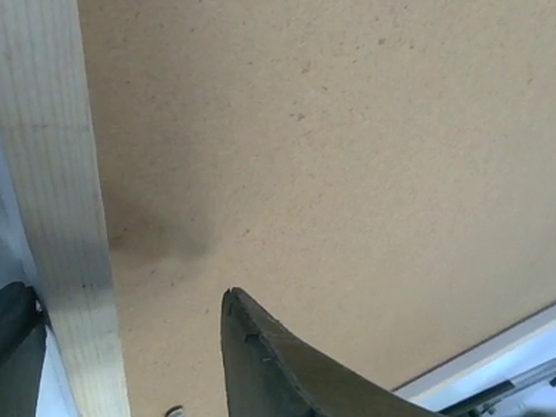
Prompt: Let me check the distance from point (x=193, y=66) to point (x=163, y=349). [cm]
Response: 10.7

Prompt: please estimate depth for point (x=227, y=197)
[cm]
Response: 16.3

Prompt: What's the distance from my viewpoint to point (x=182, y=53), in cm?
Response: 12.2

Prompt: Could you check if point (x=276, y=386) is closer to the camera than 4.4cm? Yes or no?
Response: No.

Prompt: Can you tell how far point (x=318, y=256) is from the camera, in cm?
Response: 21.6

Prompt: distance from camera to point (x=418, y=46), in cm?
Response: 16.6

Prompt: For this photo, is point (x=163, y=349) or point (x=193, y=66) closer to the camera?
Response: point (x=193, y=66)

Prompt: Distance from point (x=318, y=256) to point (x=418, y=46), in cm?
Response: 7.8

